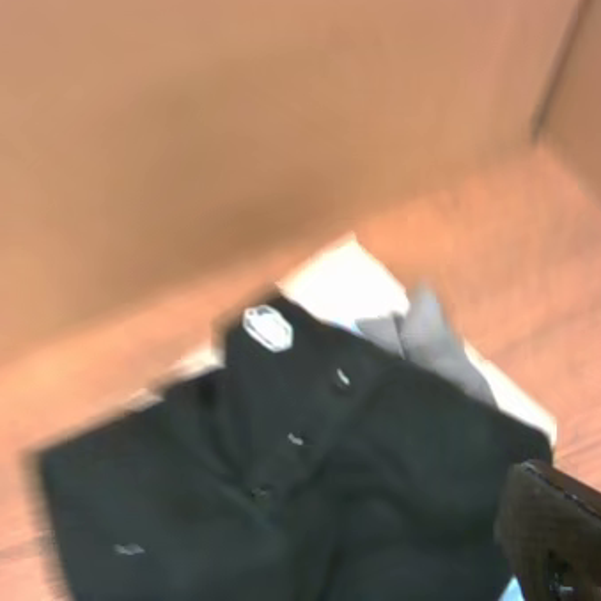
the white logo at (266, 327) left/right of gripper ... right
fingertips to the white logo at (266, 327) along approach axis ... 27 cm
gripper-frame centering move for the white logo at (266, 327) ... right 2 cm, then down 12 cm
